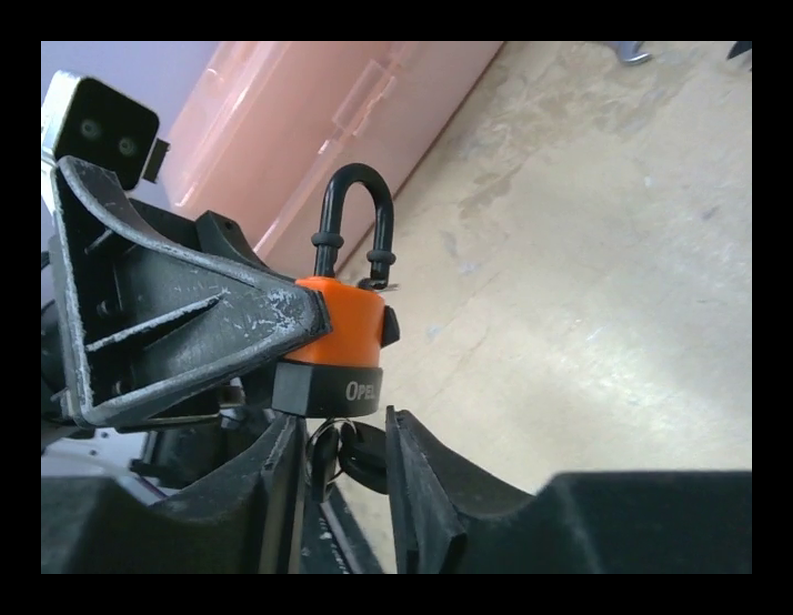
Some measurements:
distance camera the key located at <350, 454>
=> 0.161 m.
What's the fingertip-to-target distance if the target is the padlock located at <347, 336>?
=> 0.019 m.
